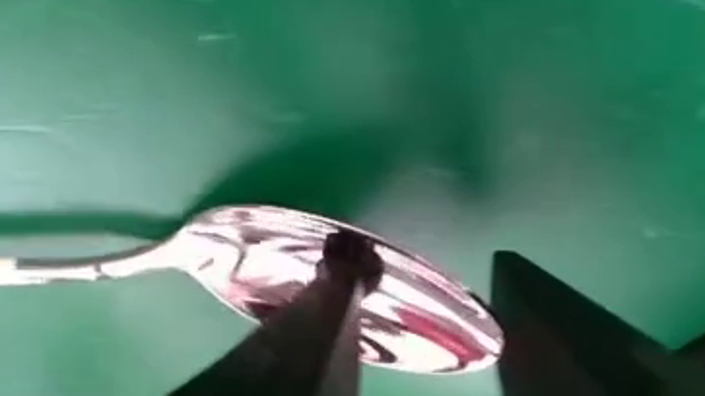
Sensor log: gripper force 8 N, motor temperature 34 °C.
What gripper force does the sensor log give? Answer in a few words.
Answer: 8 N
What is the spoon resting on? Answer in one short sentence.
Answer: The spoon is resting on a green surface.
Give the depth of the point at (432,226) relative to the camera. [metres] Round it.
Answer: 0.11 m
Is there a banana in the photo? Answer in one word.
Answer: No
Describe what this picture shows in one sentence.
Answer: A shiny metal spoon lies on a green surface, with the dark fingers of a gripper reaching in from the bottom edge.
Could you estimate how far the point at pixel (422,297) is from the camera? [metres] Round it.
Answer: 0.11 m
